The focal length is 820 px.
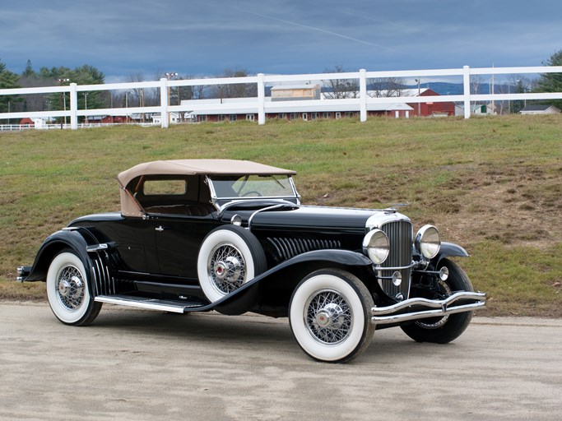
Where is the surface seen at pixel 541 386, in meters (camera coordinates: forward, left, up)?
(6.03, -1.92, -1.30)

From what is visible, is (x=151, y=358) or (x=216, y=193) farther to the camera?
(x=216, y=193)

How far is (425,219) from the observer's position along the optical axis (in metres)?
13.0

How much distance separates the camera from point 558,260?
11.3 m

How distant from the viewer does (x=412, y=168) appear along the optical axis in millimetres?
16125

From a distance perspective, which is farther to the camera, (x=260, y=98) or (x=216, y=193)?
(x=260, y=98)

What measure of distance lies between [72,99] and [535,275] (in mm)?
18209

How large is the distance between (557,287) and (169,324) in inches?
197

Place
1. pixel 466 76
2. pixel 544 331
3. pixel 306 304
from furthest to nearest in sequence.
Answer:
pixel 466 76 → pixel 544 331 → pixel 306 304

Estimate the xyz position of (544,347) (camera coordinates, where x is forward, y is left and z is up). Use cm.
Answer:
(754, -243, -126)

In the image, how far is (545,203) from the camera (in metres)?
13.3

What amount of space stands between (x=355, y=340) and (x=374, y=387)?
729mm

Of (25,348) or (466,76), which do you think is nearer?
(25,348)

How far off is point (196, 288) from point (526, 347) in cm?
323

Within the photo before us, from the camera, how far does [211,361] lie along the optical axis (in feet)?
23.1

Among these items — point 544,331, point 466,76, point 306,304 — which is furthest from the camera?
point 466,76

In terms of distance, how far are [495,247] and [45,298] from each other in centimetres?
640

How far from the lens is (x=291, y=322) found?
23.4 feet

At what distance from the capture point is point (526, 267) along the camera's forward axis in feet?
36.6

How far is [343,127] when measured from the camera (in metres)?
22.3

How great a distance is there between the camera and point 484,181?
14594 millimetres

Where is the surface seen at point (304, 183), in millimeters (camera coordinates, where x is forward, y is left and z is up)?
(15719, -459, 514)

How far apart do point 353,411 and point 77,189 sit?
12.6m
